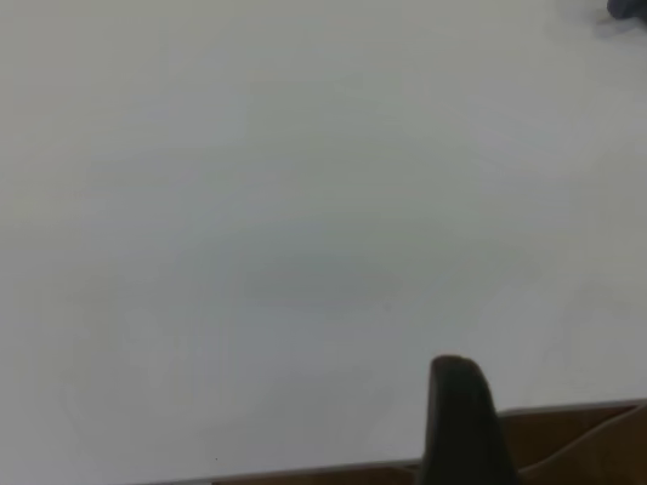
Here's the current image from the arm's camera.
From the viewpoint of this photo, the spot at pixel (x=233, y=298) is 0.51 m away.
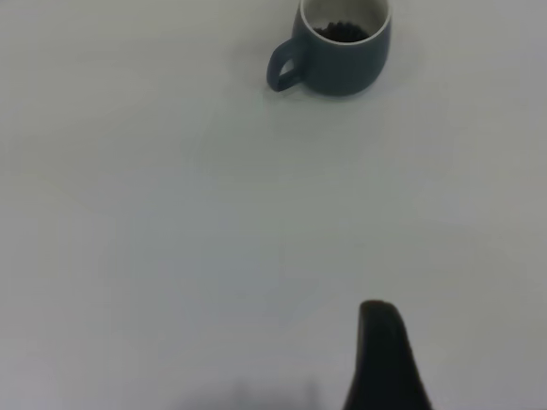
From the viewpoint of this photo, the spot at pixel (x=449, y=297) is 0.52 m away.
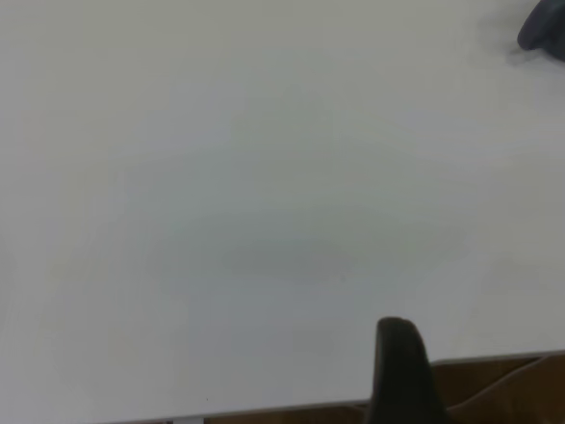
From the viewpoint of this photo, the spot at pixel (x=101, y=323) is 0.49 m away.
